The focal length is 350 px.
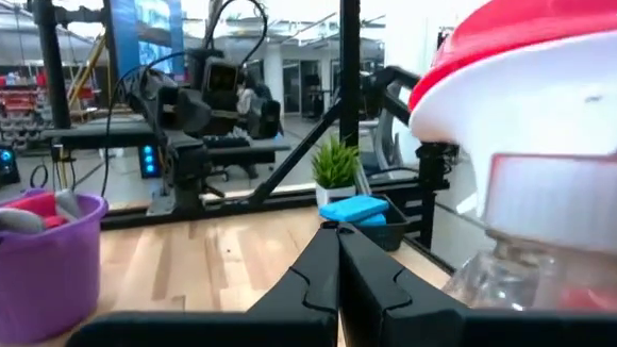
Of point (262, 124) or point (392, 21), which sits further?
point (392, 21)

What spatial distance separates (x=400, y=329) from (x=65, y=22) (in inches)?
51.37

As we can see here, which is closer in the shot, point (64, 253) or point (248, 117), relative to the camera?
point (64, 253)

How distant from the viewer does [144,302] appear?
432mm

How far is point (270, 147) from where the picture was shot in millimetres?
1190

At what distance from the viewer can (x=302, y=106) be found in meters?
4.78

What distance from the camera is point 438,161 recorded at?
2.774 feet

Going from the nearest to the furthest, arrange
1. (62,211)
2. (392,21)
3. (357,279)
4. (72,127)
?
(357,279)
(62,211)
(72,127)
(392,21)

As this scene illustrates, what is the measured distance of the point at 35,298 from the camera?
0.34 metres

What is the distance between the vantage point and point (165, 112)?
0.49 meters

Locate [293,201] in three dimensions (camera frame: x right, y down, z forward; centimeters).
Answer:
(-3.4, 6.2, 76.3)

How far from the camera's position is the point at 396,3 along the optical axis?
3760 millimetres

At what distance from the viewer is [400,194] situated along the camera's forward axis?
2.755 feet

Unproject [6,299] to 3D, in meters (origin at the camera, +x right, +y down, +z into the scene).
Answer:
(-0.295, 0.123, 0.328)

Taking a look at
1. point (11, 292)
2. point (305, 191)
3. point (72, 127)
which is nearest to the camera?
point (11, 292)

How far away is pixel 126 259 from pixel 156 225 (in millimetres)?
139

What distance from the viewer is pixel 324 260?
0.08m

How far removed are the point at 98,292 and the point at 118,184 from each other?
3.39m

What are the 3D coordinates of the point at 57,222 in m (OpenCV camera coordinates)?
(-0.274, 0.054, 0.369)

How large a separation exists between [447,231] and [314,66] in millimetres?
3085

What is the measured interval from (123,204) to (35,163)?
4.52 metres

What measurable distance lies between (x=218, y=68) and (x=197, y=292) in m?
0.33

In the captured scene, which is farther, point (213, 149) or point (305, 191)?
point (213, 149)
